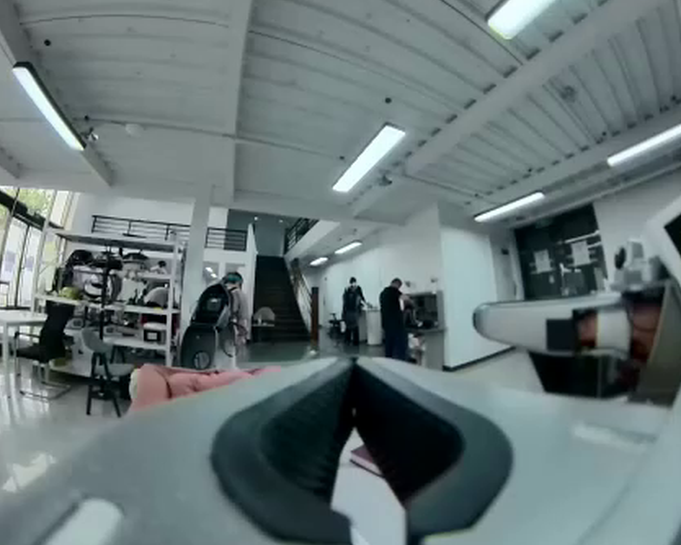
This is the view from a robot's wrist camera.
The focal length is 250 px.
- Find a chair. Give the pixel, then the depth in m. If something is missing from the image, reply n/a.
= x=177, y=381, 0.92m
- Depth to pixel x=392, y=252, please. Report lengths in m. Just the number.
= 4.78
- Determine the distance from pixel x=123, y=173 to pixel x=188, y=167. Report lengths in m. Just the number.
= 1.17
